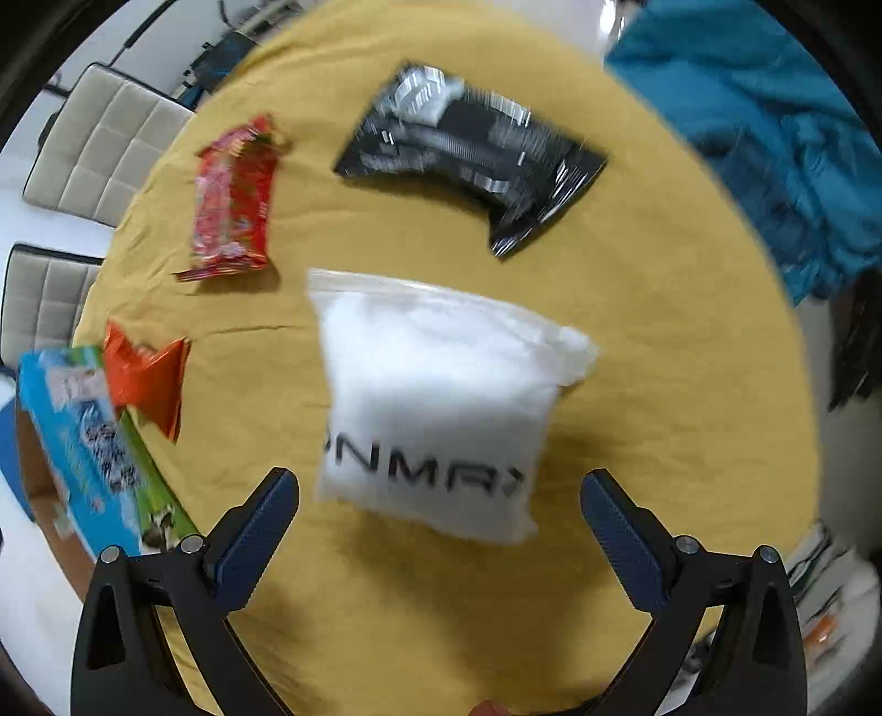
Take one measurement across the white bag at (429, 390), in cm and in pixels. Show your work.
Physical size ≈ 9.9 cm
Opposite edges: (393, 516), (459, 291)
Size in the image = √((459 - 393)² + (516 - 291)²) = 234 px
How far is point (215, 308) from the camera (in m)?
0.196
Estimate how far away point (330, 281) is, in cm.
14.1
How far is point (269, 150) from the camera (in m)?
0.168
